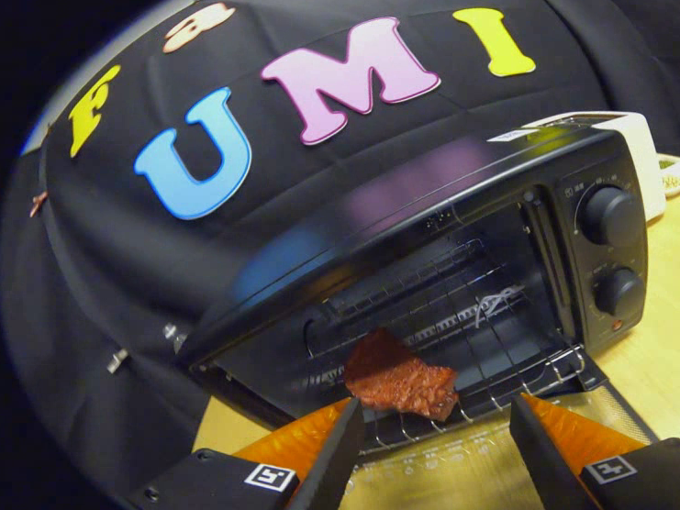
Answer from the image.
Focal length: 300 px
Along the viewing direction, how far away is the food seen at (397, 382), in mm? Answer in JSON.
=> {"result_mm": 173}
Is the separation between the knobs seen at (619, 293) and the camera under 71 mm? Answer in JSON.
=> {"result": false}
Q: distance between the food seen at (397, 382) and the knobs seen at (619, 293), in mm? Answer in JSON.
=> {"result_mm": 156}
Could you estimate how far the surface at (439, 482) is from the camera, in mm? Answer in JSON.
=> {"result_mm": 154}
